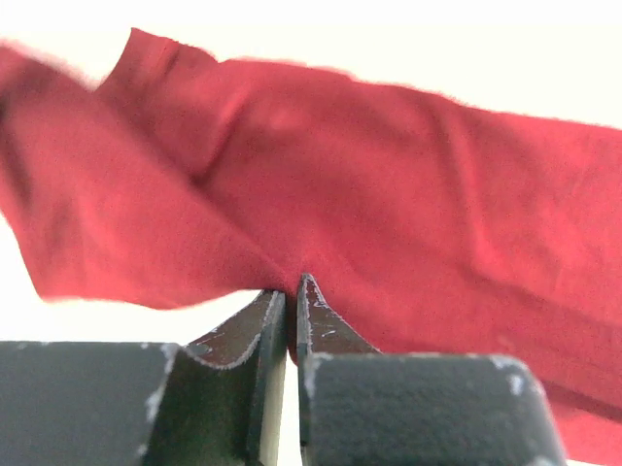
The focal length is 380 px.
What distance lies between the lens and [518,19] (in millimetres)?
273

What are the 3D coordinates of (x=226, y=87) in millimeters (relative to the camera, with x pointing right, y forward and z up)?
(-52, 240, 94)

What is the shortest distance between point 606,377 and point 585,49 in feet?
0.937

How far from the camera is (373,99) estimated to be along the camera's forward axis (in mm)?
263

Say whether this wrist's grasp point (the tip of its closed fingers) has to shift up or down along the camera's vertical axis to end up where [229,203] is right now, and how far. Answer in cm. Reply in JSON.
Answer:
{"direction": "up", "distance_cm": 4.0}

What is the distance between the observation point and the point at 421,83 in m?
0.271

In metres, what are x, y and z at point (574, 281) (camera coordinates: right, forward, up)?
(0.240, 0.340, -0.041)

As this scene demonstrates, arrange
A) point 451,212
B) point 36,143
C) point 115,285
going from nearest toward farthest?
point 36,143 < point 115,285 < point 451,212

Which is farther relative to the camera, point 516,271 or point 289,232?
point 516,271

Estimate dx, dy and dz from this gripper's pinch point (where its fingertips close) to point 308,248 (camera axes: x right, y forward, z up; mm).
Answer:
(5, 131, 8)

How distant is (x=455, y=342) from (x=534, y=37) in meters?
0.244

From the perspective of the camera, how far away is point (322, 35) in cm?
24.8

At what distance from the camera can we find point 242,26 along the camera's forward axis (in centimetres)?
23.7

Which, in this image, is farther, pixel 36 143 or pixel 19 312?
pixel 19 312

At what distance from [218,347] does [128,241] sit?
18.3 cm

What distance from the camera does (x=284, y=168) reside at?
0.265m

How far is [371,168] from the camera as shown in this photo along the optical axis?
0.903 ft

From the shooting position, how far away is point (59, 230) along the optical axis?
236 mm

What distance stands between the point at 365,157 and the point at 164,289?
164mm

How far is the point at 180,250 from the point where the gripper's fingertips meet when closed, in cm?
11.5

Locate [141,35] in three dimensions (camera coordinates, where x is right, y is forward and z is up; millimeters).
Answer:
(-101, 226, 120)

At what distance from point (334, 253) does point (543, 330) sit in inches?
8.26

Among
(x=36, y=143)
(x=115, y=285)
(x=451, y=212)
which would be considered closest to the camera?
(x=36, y=143)

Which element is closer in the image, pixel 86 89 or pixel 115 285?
pixel 86 89

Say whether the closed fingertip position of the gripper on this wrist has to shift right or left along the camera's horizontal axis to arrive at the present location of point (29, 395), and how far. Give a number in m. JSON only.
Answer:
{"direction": "left", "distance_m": 0.017}

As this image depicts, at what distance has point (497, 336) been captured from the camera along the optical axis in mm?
325

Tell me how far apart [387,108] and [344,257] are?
0.371 feet
